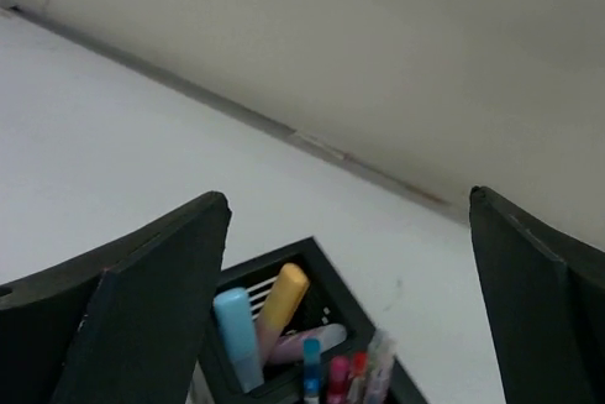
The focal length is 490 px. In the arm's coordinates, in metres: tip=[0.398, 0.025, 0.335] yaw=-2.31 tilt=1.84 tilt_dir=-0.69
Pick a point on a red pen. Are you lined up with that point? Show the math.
Red pen: at (358, 383)
Going straight down, the gripper lands: below the picture
Offset right in the picture: about 0.029 m
Offset up in the picture: about 0.038 m
Picture right, in the arm's axes = (cos(yaw), sin(yaw)) = (cos(-2.31), sin(-2.31)) = (-0.674, -0.739)
Picture up, in the arm's axes = (-sin(yaw), cos(yaw)) = (0.739, -0.674)
Move = offset right * picture right + offset up * picture up = 0.029 * (-0.674, -0.739) + 0.038 * (0.739, -0.674) = (0.009, -0.047) m
Goal = tip + move = (0.398, 0.025) + (0.009, -0.047) = (0.407, -0.022) m
Distance to move = sqrt(0.009^2 + (-0.047)^2) = 0.048 m
Lined up (within 0.02 m)? 0.048 >= 0.02, so no
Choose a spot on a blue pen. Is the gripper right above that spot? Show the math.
Blue pen: at (311, 346)
Going straight down, the gripper lands: below the picture
Offset right in the picture: about 0.000 m
Offset up in the picture: about 0.046 m
Picture right, in the arm's axes = (cos(yaw), sin(yaw)) = (cos(-2.31), sin(-2.31)) = (-0.674, -0.739)
Picture up, in the arm's axes = (-sin(yaw), cos(yaw)) = (0.739, -0.674)
Move = offset right * picture right + offset up * picture up = 0.000 * (-0.674, -0.739) + 0.046 * (0.739, -0.674) = (0.034, -0.031) m
Goal = tip + move = (0.398, 0.025) + (0.034, -0.031) = (0.432, -0.006) m
Distance to move = sqrt(0.034^2 + (-0.031)^2) = 0.046 m
Lined up (within 0.02 m)? 0.046 >= 0.02, so no
